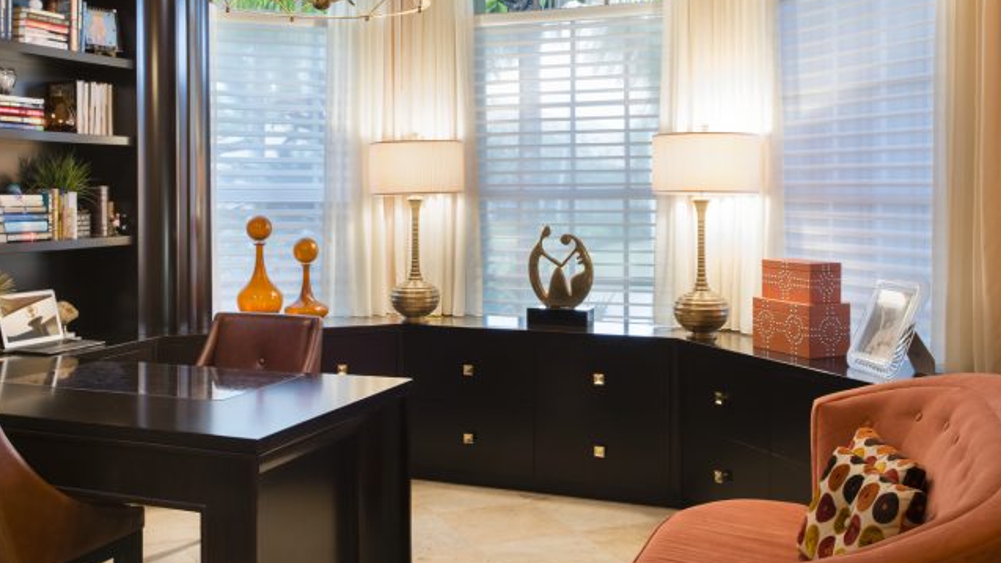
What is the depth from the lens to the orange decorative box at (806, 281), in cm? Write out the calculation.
Edges: (761, 280), (841, 282)
True size across the view ≈ 29.2 cm
Size in the image = sqrt((841 - 761)^2 + (282 - 280)^2) = 80 px
Focal length ≈ 1060 px
Depth = focal length * true size / size in the image = 1060 * 29.2 / 80 = 386.9 cm
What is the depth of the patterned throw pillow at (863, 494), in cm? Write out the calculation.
Edges: (863, 427), (863, 549)
True size across the view ≈ 26.8 cm
Size in the image = 549 - 427 = 122 px
Depth = focal length * true size / size in the image = 1060 * 26.8 / 122 = 232.9 cm
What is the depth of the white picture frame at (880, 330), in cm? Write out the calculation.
Edges: (890, 281), (878, 380)
True size across the view ≈ 33.1 cm
Size in the image = sqrt((890 - 878)^2 + (380 - 281)^2) = 100 px
Depth = focal length * true size / size in the image = 1060 * 33.1 / 100 = 350.9 cm
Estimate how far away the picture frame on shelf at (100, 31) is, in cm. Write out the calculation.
Edges: (100, 8), (100, 54)
True size across the view ≈ 19.2 cm
Size in the image = 54 - 8 = 46 px
Depth = focal length * true size / size in the image = 1060 * 19.2 / 46 = 442.4 cm
